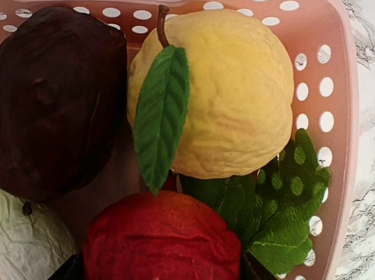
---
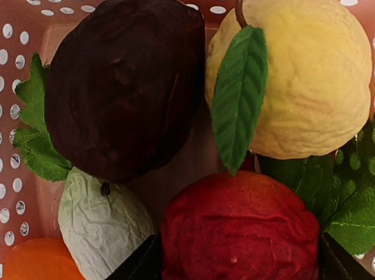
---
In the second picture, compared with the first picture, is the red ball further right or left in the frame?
right

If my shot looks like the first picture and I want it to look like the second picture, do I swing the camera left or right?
left

